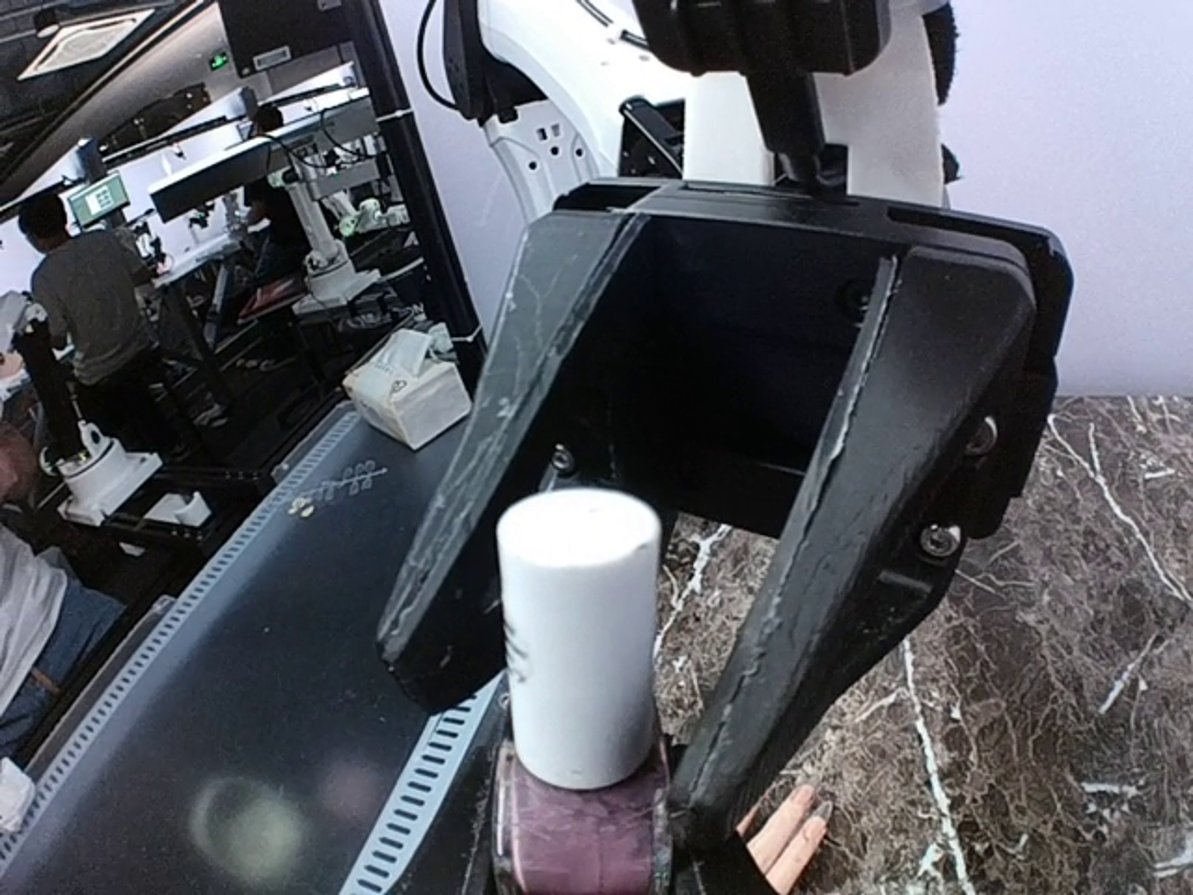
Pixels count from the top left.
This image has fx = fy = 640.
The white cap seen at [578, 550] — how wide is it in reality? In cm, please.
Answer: 1.4 cm.
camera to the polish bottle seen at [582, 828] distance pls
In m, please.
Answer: 0.061 m.
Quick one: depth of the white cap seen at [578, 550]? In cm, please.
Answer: 5.6 cm.
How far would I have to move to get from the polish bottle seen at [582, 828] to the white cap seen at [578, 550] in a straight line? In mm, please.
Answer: 33 mm.
